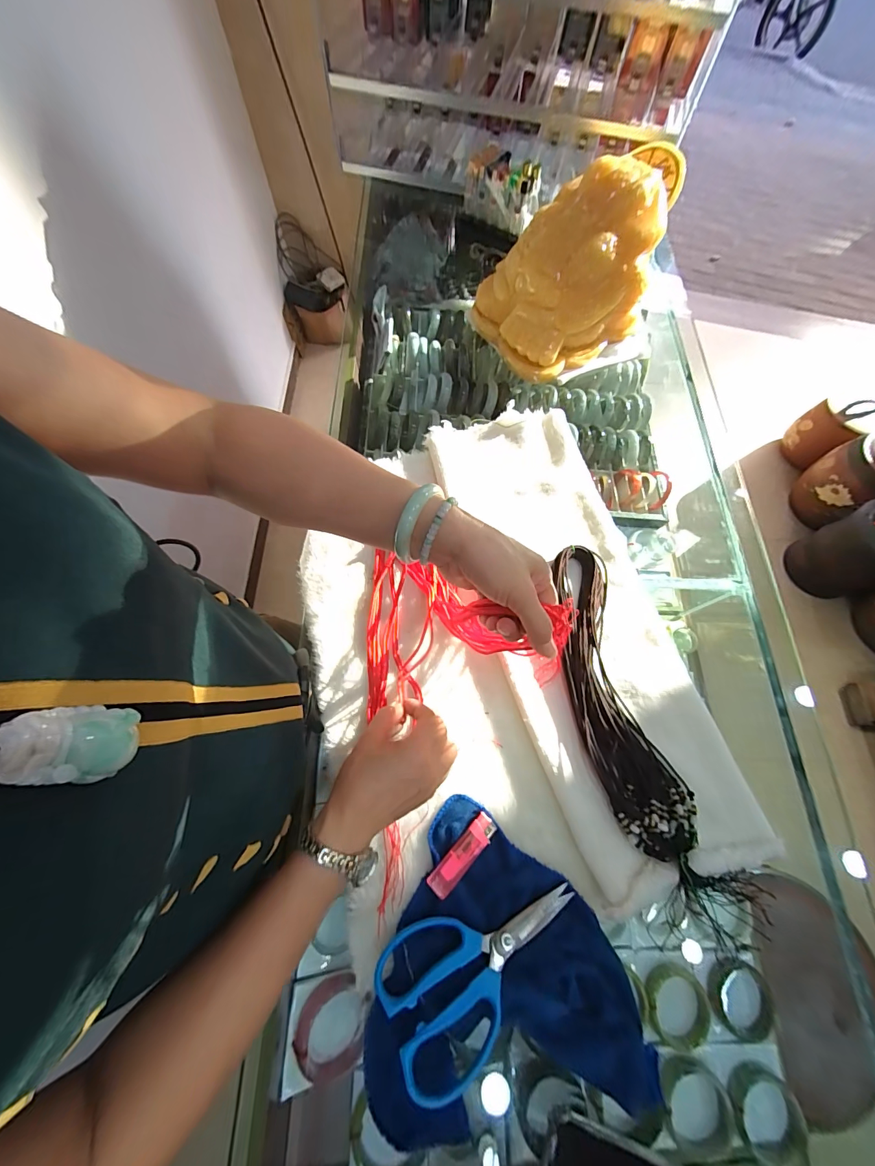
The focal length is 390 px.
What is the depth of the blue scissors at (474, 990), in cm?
33.9
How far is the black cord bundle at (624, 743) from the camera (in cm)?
41.5
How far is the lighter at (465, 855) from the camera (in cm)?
37.2
